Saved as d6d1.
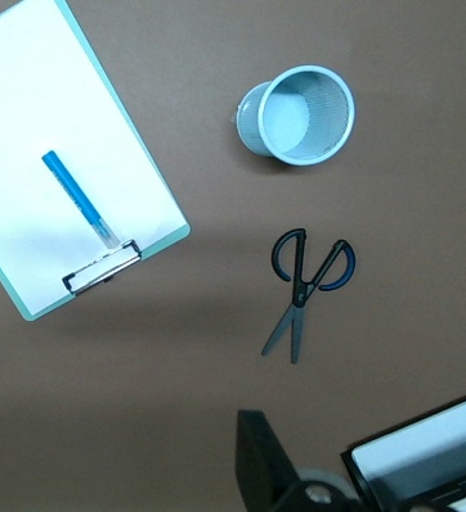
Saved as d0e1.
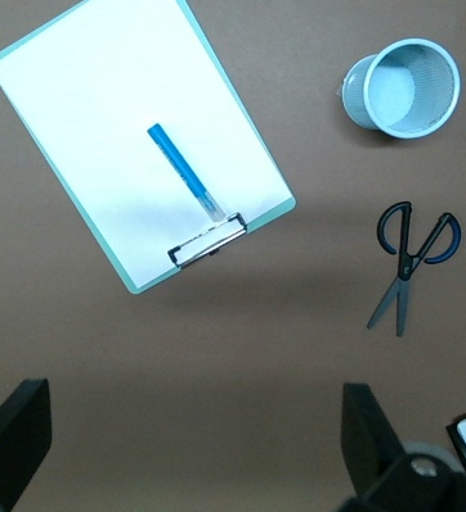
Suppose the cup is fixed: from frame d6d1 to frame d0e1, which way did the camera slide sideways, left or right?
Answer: left
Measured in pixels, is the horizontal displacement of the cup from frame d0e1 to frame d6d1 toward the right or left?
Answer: left
